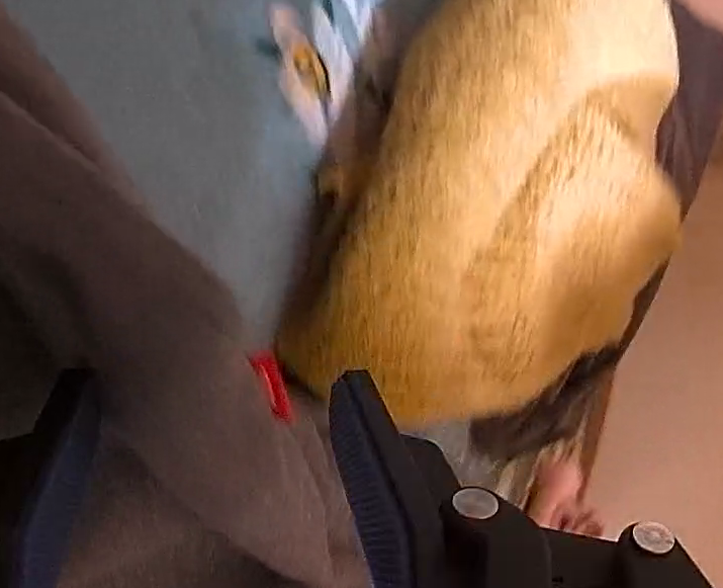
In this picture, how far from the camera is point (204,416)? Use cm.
13.0 cm
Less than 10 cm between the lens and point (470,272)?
no
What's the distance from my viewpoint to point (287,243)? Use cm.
21.4 cm
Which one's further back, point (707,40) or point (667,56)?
point (707,40)
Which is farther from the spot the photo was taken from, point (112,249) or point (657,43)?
point (657,43)
